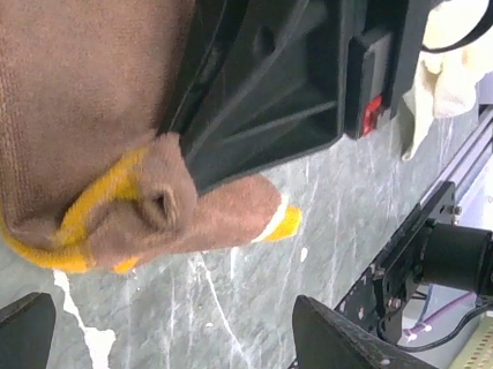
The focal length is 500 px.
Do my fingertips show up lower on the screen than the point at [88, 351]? no
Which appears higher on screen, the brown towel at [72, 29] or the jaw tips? the brown towel at [72, 29]
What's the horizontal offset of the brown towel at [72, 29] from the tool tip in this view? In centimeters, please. left: 3.6cm
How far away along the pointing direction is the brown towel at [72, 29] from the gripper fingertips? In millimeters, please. ~85mm
